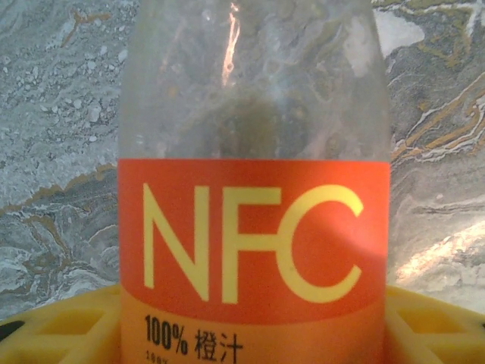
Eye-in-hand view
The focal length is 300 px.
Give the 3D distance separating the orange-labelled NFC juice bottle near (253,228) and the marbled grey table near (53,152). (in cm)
9.8 cm
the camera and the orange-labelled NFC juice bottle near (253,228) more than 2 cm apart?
yes
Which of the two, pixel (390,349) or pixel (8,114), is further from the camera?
pixel (8,114)
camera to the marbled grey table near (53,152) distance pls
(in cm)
11.1 cm
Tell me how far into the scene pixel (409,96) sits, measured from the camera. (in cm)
8.8 cm
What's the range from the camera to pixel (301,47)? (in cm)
9.1 cm
